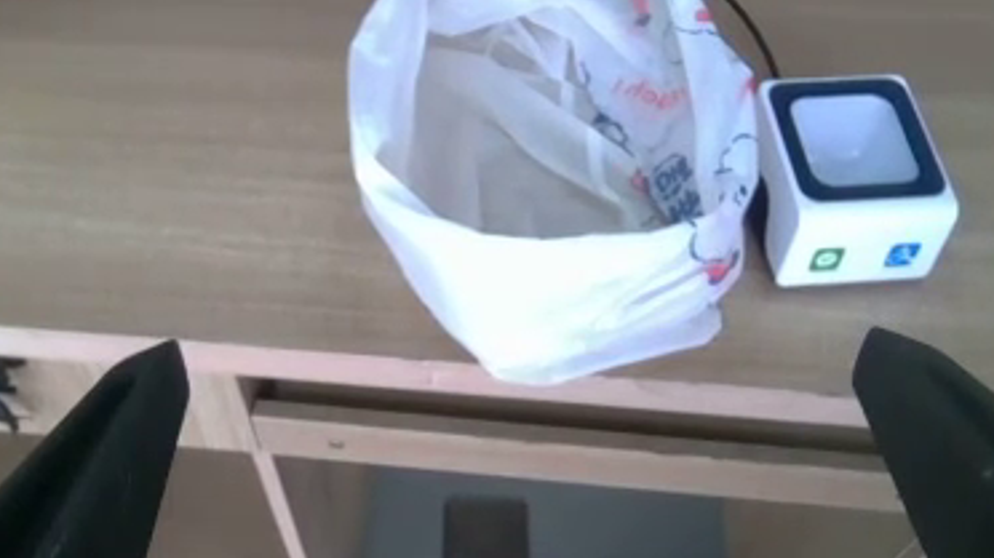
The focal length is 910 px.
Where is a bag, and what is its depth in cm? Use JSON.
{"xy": [557, 148], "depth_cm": 57.5}
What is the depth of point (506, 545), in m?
1.188
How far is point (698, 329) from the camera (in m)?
0.481
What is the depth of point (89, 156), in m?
0.581
